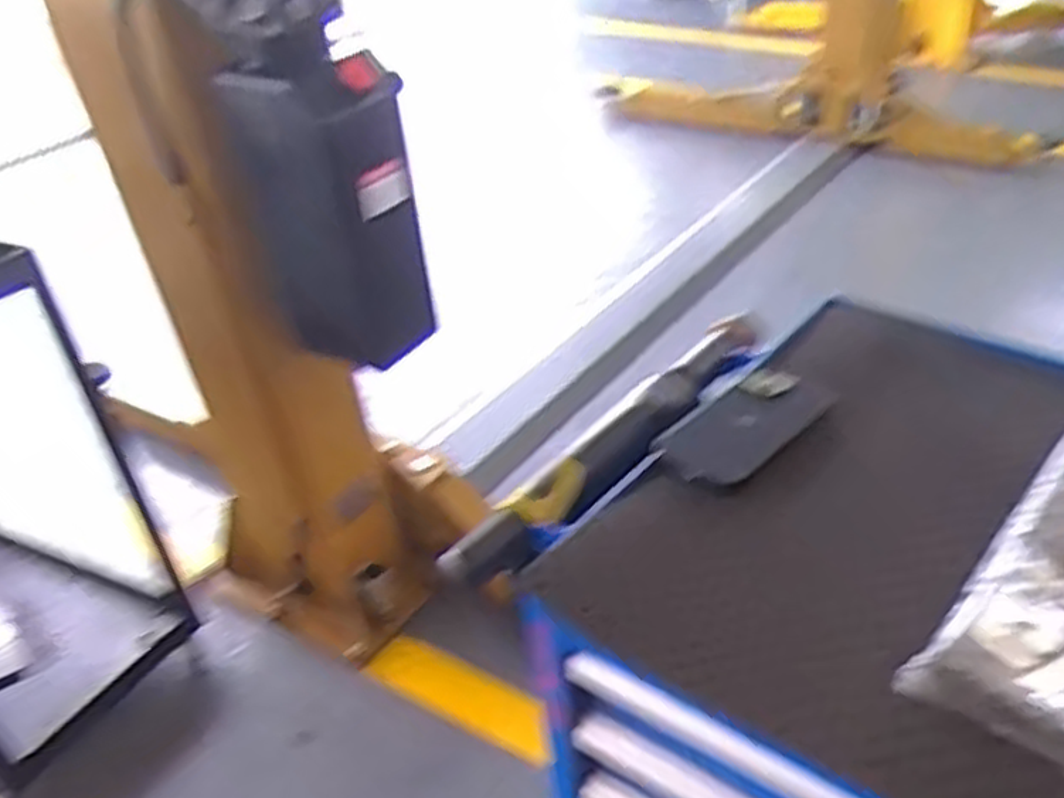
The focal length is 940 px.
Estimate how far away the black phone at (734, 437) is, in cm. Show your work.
Edges: (680, 479), (799, 378)
True size across the view ≈ 12.1 cm
Apparent size = sqrt((799 - 680)^2 + (479 - 378)^2) = 156 px
Depth = focal length * true size / apparent size = 940 * 12.1 / 156 = 72.9 cm
